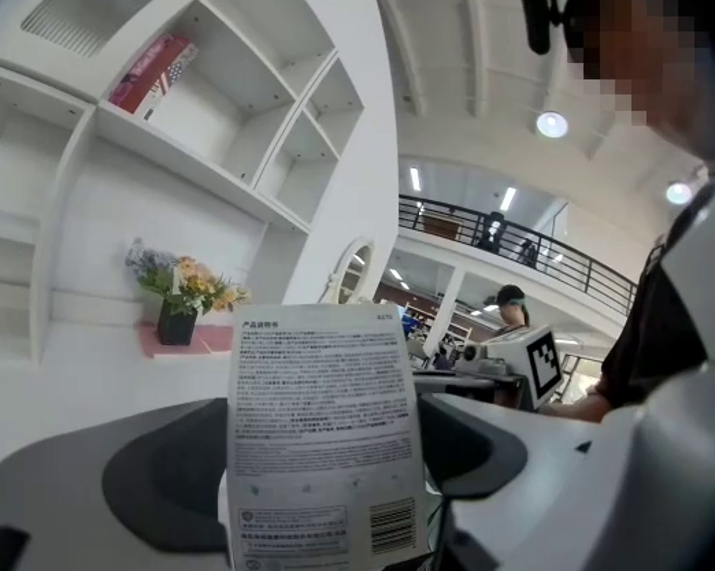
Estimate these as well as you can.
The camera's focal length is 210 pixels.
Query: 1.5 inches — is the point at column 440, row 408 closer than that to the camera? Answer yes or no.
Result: No.
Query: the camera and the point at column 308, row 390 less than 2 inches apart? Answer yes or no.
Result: No.
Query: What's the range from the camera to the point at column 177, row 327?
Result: 17.5 inches.
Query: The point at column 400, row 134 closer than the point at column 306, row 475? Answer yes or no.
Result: No.
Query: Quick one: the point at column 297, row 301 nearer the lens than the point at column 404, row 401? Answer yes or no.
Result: No.
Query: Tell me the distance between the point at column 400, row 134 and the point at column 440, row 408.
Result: 230.6 inches.
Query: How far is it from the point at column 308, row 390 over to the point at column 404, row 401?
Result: 1.9 inches.
